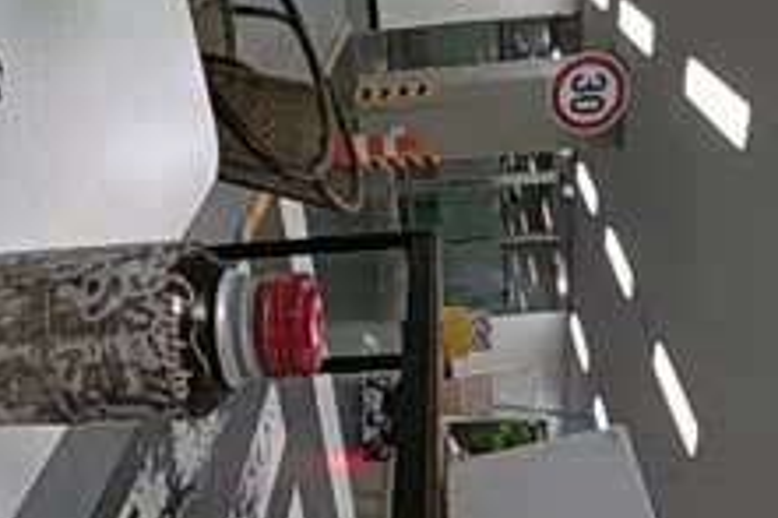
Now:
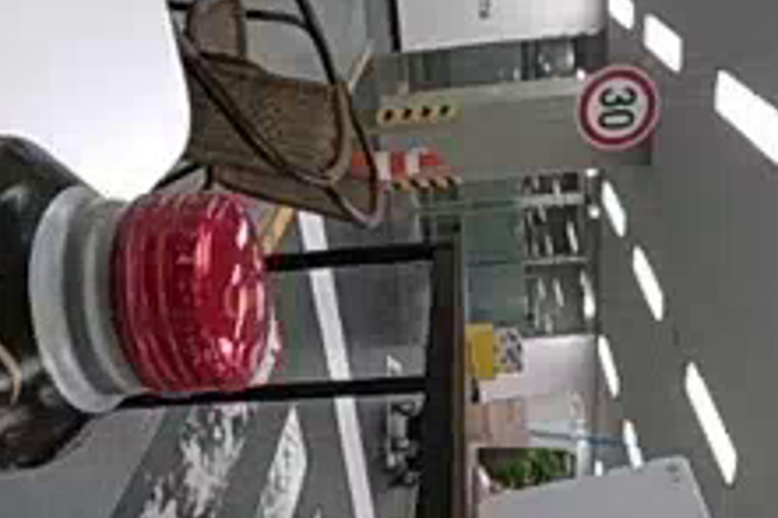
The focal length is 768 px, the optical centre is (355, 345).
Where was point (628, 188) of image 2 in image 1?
[601, 169]
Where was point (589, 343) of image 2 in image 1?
[561, 320]
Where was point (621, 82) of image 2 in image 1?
[592, 69]
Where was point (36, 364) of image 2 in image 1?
[216, 363]
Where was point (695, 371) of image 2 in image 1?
[662, 350]
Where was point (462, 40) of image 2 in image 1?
[440, 18]
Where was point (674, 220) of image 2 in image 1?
[644, 203]
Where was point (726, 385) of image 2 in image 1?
[692, 364]
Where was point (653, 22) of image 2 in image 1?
[626, 6]
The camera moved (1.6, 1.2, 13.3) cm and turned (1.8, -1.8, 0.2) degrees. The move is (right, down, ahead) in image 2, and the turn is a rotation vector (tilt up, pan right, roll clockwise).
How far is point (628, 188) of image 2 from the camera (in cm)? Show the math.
Same point in image 1: (601, 169)
Lens distortion: small
Without the rotation = (601, 169) rotated by (-1.8, 1.8, -0.2) degrees = (626, 192)
Disparity in y = 192 - 188 = 4 px, too small to triangulate
Estimated depth ~ 856.9 cm
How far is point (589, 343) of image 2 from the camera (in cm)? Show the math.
Same point in image 1: (561, 320)
Lens distortion: small
Without the rotation = (561, 320) rotated by (-1.8, 1.8, -0.2) degrees = (587, 343)
Disparity in x = 587 - 589 = -2 px, too small to triangulate
Estimated depth ~ 1100.2 cm
